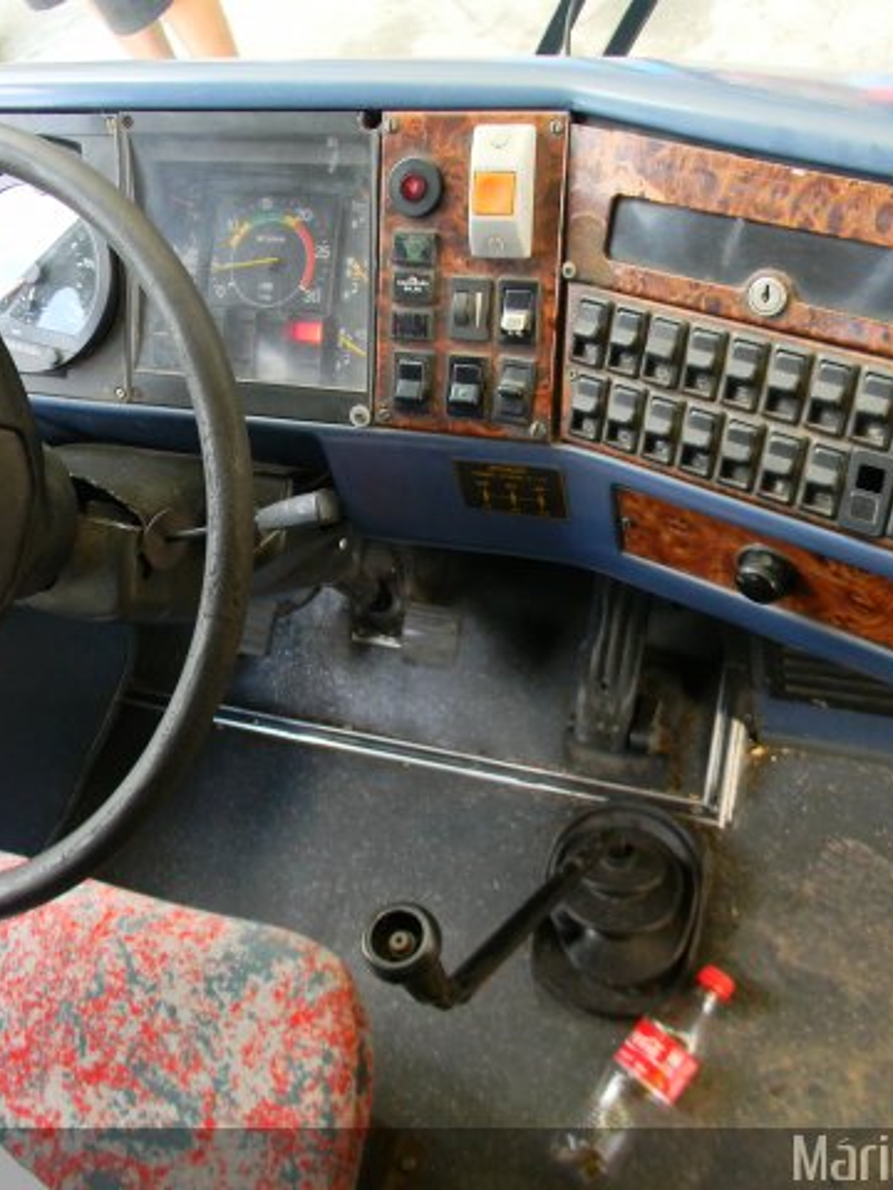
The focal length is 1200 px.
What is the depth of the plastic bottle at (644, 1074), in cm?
144.4
